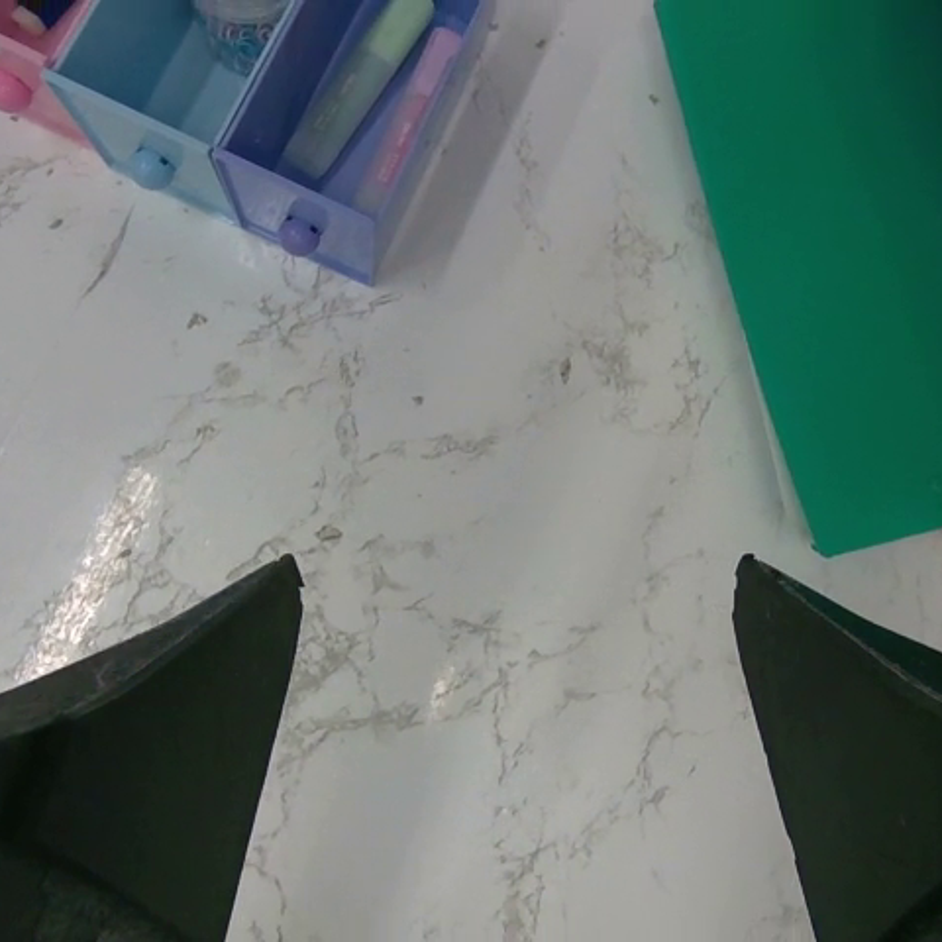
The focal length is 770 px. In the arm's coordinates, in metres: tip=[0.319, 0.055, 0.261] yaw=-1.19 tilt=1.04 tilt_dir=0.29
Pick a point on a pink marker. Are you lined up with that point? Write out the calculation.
Pink marker: pixel (442, 48)
Spot straight below the gripper: (441, 593)
Error right in the image ≈ -0.006 m
Error up in the image ≈ 0.286 m
Image right, in the arm's axes = (cos(yaw), sin(yaw)) = (cos(-1.19), sin(-1.19)) = (0.372, -0.928)
Image up, in the arm's axes = (-sin(yaw), cos(yaw)) = (0.928, 0.372)
Move = error right × image right + error up × image up = -0.006 × (0.372, -0.928) + 0.286 × (0.928, 0.372) = (0.263, 0.112) m
Goal = tip + move = (0.319, 0.055) + (0.263, 0.112) = (0.582, 0.167) m
Distance to move = √(0.263² + 0.112²) = 0.286 m
Lined up (within 0.02 m)? 0.286 ≥ 0.02, so no
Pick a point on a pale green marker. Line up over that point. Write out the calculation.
Pale green marker: pixel (334, 116)
Spot straight below the gripper: (441, 593)
Error right in the image ≈ -0.061 m
Error up in the image ≈ 0.244 m
Image right, in the arm's axes = (cos(yaw), sin(yaw)) = (cos(-1.19), sin(-1.19)) = (0.372, -0.928)
Image up, in the arm's axes = (-sin(yaw), cos(yaw)) = (0.928, 0.372)
Move = error right × image right + error up × image up = -0.061 × (0.372, -0.928) + 0.244 × (0.928, 0.372) = (0.204, 0.147) m
Goal = tip + move = (0.319, 0.055) + (0.204, 0.147) = (0.523, 0.202) m
Distance to move = √(0.204² + 0.147²) = 0.251 m
Lined up before the move (within 0.02 m)? 0.251 ≥ 0.02, so no
